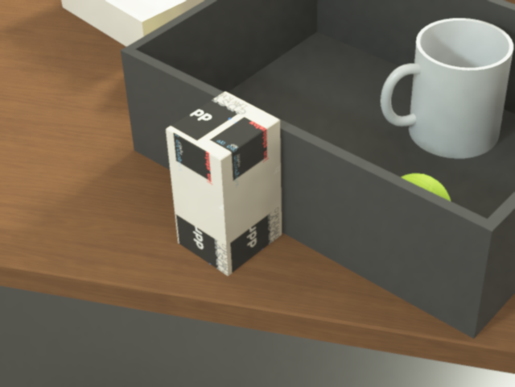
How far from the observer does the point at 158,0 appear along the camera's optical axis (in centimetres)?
125.3

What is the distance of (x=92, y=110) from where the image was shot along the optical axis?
1084mm

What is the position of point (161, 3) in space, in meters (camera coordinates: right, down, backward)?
(-0.119, -0.234, -1.247)

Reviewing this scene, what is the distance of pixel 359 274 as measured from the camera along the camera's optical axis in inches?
34.87

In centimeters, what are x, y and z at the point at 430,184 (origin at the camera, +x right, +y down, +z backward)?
(15.1, -0.8, -88.0)

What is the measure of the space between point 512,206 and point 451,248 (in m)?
0.057

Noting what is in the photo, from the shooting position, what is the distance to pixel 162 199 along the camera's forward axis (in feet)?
3.185

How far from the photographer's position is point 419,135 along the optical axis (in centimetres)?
100.9

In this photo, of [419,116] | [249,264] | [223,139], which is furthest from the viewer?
[419,116]

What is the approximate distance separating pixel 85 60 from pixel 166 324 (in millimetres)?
664

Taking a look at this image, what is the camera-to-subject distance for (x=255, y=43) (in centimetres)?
110.0

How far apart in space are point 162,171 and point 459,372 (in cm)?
79.9

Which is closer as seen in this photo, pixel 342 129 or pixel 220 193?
pixel 220 193

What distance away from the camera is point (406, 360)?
163.3 cm

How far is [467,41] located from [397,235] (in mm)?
283

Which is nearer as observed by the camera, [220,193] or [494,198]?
[220,193]

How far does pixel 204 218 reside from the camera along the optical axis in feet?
2.846

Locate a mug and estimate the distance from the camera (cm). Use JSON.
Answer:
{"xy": [455, 94], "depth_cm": 95.3}
